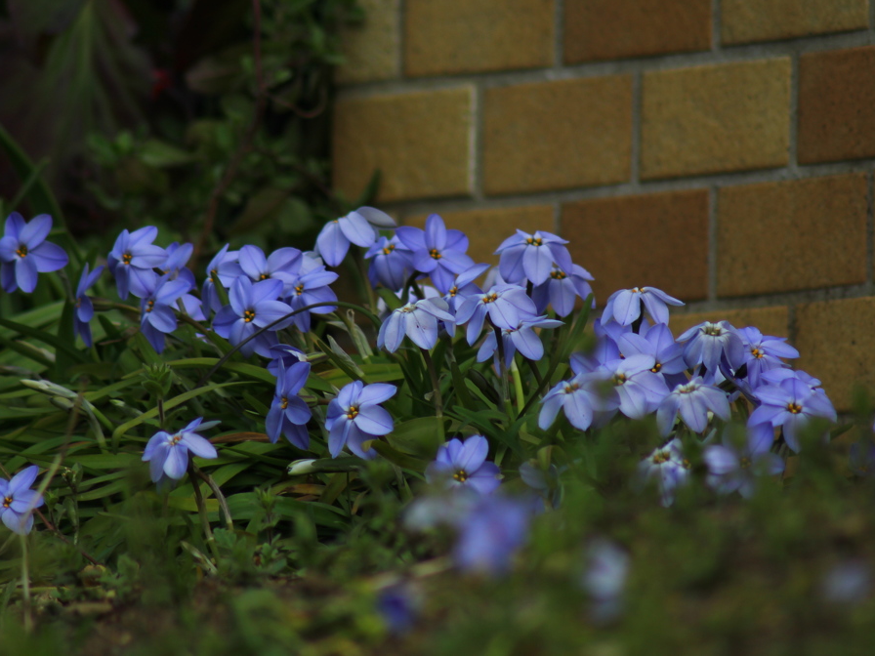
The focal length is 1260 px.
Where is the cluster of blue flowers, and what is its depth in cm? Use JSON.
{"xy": [439, 312], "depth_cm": 66.7}
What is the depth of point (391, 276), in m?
0.77
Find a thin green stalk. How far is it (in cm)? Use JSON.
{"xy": [25, 585], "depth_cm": 58.4}
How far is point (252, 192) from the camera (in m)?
1.10
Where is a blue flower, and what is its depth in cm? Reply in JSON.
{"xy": [289, 406], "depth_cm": 67.0}
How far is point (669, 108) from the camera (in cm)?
96.3
